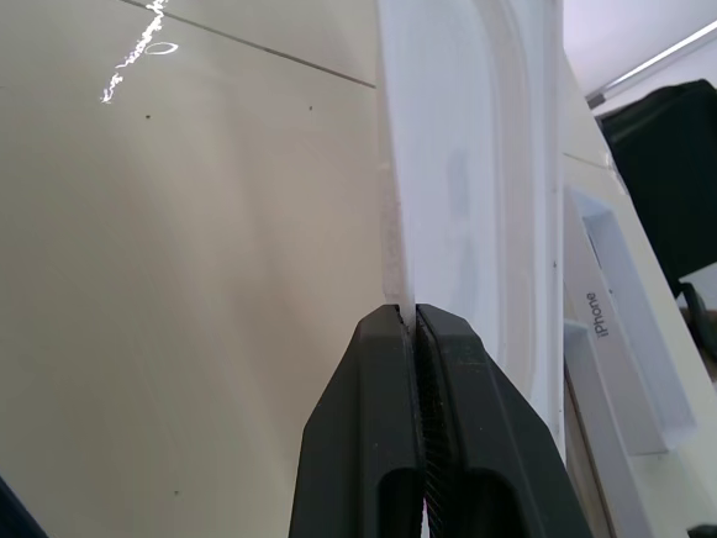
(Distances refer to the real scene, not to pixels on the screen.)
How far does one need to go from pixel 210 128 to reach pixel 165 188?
35 millimetres

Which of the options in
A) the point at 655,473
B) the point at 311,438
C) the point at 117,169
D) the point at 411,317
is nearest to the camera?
the point at 311,438

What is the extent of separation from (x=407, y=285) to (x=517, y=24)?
108 millimetres

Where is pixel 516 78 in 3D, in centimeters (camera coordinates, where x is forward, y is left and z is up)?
(15.9, -5.2, 6.2)

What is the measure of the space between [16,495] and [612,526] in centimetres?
30.3

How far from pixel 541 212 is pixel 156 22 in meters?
0.160

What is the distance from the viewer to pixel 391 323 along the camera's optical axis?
3.31 inches

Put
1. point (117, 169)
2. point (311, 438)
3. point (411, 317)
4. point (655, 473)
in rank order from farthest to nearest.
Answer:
point (655, 473) > point (117, 169) > point (411, 317) > point (311, 438)

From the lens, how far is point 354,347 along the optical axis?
7.9 centimetres

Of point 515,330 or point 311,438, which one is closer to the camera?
point 311,438

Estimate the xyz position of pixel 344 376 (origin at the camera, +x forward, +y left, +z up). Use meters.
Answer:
(0.073, 0.002, -0.016)

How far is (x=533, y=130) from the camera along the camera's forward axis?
168 mm

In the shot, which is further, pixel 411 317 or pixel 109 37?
pixel 109 37

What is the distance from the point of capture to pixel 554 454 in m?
0.063

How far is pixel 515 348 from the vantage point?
16.6 centimetres

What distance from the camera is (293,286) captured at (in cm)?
18.1

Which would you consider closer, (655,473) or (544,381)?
(544,381)

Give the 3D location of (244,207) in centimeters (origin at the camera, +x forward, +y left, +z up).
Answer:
(18.0, 4.1, 2.2)

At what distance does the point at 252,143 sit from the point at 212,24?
0.057 metres

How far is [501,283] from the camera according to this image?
15.9 centimetres

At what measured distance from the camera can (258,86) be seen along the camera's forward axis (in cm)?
21.2

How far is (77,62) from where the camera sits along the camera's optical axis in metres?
0.156

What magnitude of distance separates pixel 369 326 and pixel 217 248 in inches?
3.83
